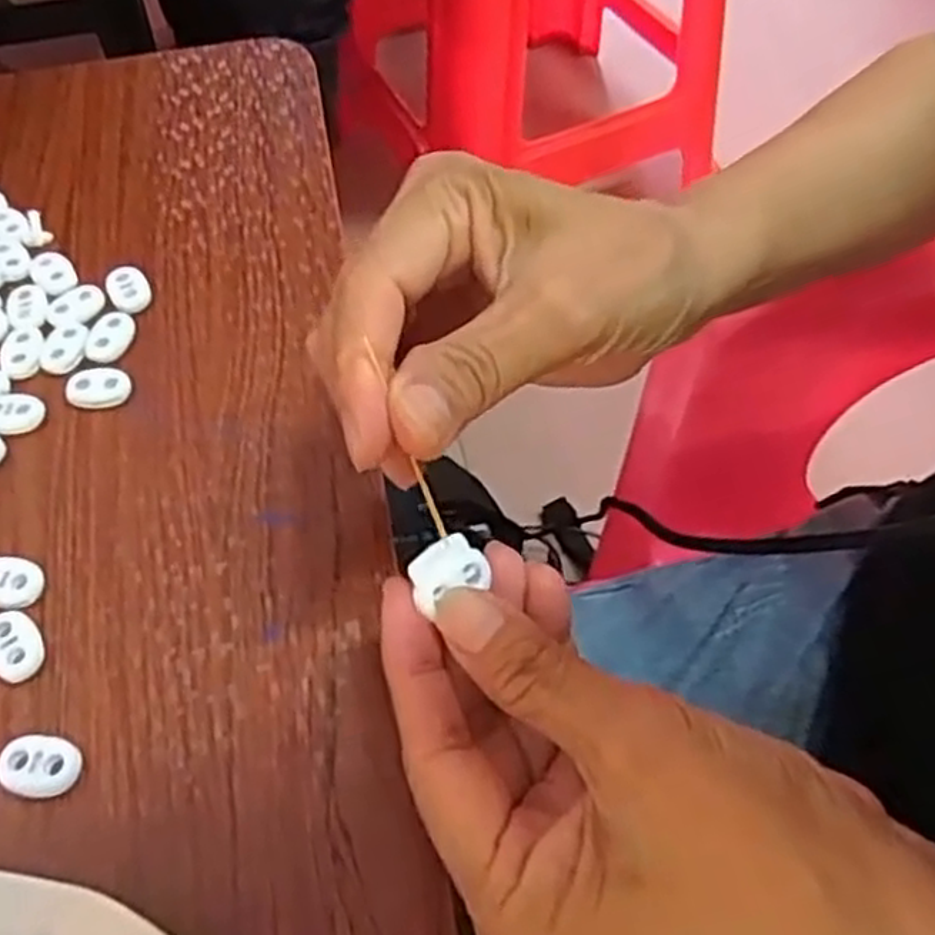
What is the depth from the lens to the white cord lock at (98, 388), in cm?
33.8
